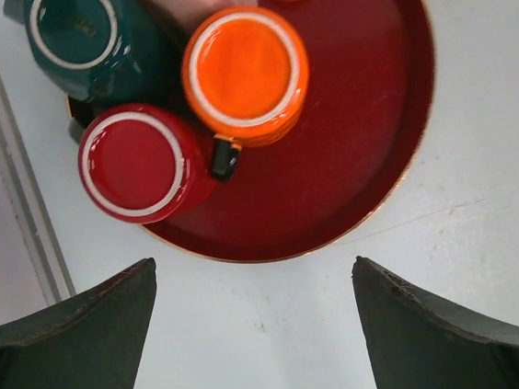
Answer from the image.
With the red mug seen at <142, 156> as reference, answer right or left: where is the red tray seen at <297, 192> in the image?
right

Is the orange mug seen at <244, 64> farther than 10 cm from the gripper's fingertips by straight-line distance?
yep

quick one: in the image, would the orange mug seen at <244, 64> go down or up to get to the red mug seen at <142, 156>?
down

